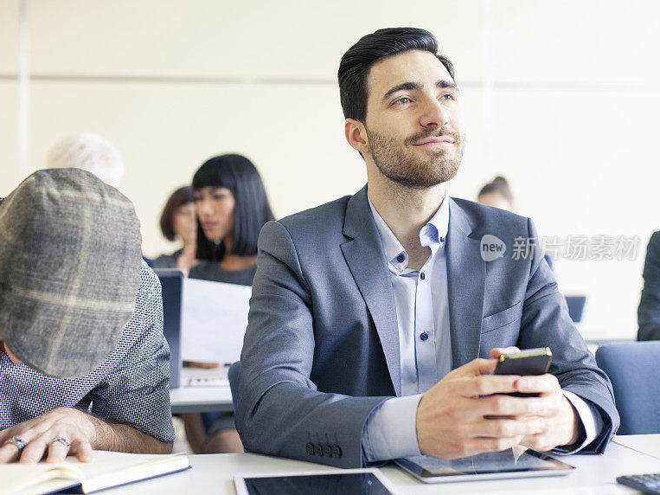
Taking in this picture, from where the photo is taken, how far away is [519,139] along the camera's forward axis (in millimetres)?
5928

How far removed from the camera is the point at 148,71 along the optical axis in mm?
5515

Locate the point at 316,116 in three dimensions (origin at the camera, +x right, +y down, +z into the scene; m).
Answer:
(-0.12, -1.09, 5.68)

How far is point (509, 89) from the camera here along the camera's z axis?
594cm

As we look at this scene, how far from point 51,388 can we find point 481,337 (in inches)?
37.3

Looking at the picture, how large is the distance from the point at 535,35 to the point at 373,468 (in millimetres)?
5562

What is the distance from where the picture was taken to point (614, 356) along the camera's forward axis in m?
1.62

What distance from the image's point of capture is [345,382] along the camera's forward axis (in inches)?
61.6

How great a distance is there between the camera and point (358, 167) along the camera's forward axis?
570cm

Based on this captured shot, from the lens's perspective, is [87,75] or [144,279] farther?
[87,75]

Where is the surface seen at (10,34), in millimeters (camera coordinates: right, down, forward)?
(-2539, -1696, 5399)

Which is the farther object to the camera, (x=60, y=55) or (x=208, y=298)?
(x=60, y=55)

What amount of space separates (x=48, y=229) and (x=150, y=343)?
0.64 meters

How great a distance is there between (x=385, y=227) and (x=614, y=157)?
4935 mm

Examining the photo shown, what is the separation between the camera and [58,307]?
3.02 ft

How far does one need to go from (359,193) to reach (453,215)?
0.83 ft

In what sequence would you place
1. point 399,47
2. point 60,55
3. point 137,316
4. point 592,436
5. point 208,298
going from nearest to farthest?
point 592,436 → point 137,316 → point 399,47 → point 208,298 → point 60,55

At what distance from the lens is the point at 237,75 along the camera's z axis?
221 inches

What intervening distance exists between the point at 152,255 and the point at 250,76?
1.67 metres

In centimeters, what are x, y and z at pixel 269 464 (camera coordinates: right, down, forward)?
(-11, 39, 121)

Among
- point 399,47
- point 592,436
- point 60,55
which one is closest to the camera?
point 592,436

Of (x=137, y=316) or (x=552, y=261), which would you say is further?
(x=552, y=261)

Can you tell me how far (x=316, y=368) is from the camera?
1.58 m
